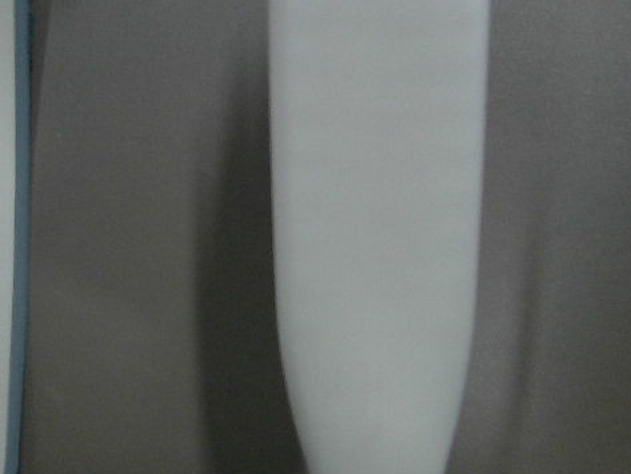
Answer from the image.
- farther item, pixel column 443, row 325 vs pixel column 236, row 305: pixel column 236, row 305
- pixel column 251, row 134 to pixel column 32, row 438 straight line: 15cm
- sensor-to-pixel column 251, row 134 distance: 24cm
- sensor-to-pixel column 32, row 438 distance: 25cm
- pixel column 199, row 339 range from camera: 25cm
